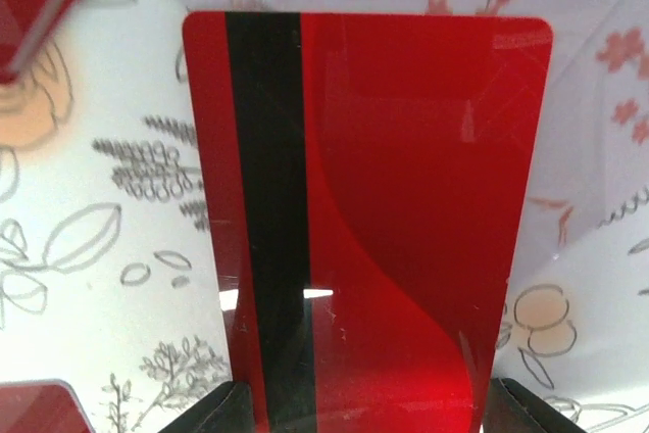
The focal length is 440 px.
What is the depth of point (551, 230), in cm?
7.7
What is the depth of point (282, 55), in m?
0.065
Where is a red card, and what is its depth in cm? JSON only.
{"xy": [367, 112], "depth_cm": 6.8}
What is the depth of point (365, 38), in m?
0.063
